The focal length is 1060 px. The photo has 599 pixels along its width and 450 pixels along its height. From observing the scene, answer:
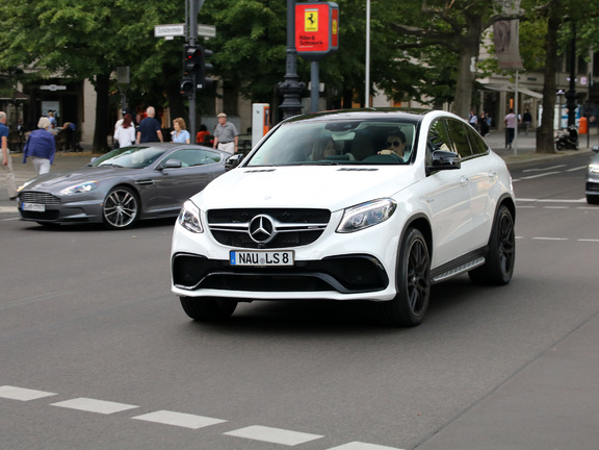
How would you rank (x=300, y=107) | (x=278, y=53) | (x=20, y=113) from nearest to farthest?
(x=300, y=107)
(x=278, y=53)
(x=20, y=113)

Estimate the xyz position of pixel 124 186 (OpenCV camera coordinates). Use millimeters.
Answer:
(-2748, -595, 16552)

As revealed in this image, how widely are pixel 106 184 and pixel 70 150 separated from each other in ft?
95.4

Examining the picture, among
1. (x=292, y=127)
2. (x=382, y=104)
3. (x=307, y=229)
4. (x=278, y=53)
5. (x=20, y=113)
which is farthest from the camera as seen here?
(x=382, y=104)

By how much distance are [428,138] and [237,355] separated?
113 inches

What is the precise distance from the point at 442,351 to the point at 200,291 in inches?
73.1

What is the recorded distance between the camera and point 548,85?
143ft

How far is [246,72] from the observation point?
115ft

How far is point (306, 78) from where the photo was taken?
36410 millimetres

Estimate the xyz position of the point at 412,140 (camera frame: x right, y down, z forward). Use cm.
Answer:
(93, -70, 874)

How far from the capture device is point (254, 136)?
2765cm

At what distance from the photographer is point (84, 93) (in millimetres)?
58823

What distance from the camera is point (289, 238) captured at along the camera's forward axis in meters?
7.46

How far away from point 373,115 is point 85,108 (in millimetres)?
51178

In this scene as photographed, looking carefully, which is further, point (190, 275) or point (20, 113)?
point (20, 113)

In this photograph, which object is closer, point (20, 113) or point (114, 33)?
point (114, 33)

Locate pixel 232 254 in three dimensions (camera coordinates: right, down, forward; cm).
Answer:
(-48, 21, 756)

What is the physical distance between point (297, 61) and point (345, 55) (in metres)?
2.04

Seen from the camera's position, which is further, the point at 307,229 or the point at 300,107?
the point at 300,107

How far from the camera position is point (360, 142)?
8.82m

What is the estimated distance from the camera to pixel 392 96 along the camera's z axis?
42883 millimetres

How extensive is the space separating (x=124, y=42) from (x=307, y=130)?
25.9 m

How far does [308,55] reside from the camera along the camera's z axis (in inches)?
1043
